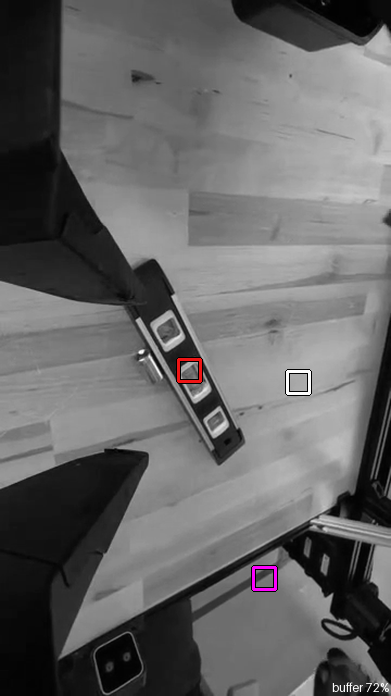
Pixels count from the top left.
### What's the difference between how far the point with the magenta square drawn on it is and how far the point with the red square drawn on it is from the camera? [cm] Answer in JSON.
{"estimate_cm": 168.4}

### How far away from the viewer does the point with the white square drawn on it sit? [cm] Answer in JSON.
{"estimate_cm": 42.6}

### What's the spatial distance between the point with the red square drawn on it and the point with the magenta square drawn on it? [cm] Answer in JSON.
{"estimate_cm": 216.1}

